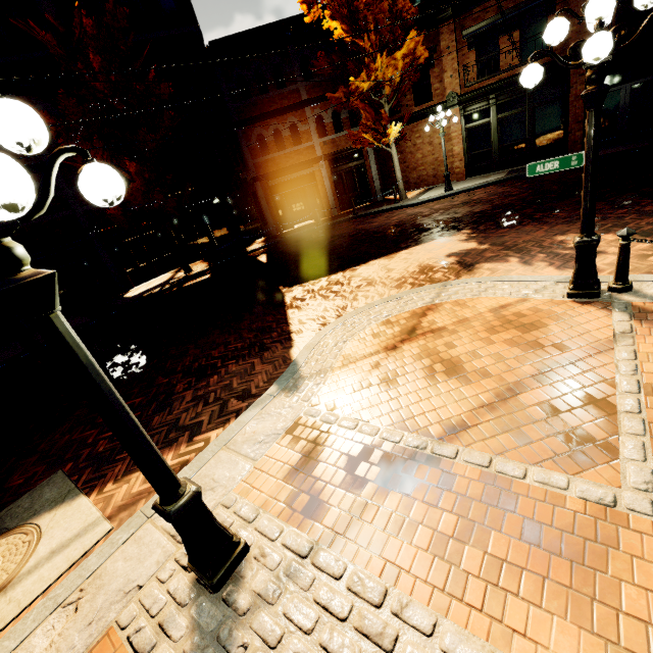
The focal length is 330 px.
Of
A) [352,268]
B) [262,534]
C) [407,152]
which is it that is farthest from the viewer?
[407,152]

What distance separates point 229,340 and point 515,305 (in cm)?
581

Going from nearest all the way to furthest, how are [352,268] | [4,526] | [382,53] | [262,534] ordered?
[262,534] → [4,526] → [352,268] → [382,53]

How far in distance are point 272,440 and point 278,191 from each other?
735 inches

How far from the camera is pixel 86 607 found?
2.79m

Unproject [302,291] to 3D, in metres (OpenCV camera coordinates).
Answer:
(-0.68, -1.00, 9.28)

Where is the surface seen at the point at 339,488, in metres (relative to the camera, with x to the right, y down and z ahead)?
(0.12, 1.56, 3.15)

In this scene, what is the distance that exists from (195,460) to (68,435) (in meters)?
3.42

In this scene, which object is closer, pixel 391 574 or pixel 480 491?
pixel 391 574

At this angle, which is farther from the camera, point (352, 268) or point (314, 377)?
point (352, 268)

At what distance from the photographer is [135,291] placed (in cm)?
1622

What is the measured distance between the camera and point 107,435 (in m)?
5.39

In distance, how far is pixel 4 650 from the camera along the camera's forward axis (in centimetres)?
265

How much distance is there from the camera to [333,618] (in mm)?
2230

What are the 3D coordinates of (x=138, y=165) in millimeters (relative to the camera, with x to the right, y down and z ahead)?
(-7689, -6564, 13336)

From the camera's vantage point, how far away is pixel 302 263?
12.2m

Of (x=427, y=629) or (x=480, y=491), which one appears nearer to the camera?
(x=427, y=629)

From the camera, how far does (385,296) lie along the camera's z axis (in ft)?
24.0

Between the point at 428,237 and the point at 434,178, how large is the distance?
10.6 meters

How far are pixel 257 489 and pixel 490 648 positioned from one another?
2.26 metres

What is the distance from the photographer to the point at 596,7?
125 inches

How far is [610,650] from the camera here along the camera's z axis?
70.5 inches

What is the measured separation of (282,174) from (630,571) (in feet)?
68.2
